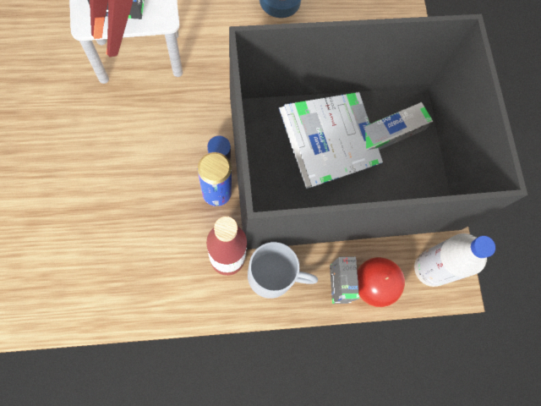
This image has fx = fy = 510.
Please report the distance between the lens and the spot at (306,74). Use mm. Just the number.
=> 910
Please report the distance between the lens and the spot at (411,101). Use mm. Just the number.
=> 998
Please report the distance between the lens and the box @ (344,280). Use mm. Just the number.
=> 808
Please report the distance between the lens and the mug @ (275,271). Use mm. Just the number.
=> 886
